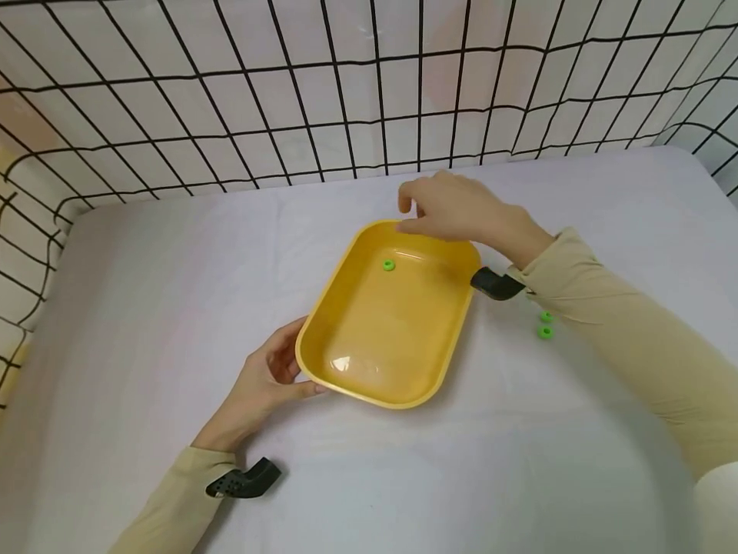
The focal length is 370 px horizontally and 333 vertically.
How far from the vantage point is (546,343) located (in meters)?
0.443

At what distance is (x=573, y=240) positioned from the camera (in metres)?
0.290

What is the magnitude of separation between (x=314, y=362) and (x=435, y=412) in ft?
0.503

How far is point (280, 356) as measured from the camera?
0.433m

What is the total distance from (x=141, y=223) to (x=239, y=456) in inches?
16.17

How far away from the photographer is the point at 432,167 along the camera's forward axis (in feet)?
1.955

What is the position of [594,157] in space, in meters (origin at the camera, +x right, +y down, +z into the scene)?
(0.374, -0.221, 0.589)

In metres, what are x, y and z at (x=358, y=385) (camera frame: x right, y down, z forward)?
(-0.012, 0.138, 0.428)

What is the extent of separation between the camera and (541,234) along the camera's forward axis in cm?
30.1

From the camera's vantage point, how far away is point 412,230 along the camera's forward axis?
369 mm

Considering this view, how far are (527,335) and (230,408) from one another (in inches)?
13.67

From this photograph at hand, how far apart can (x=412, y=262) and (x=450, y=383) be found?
0.185m

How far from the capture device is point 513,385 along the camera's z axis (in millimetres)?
431

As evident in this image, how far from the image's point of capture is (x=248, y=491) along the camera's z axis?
36.9 cm

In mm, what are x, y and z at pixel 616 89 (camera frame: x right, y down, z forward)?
(345, -291, 492)

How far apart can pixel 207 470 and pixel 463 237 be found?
0.333 m

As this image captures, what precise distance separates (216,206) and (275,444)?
400 millimetres

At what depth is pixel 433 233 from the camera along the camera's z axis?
1.102 feet
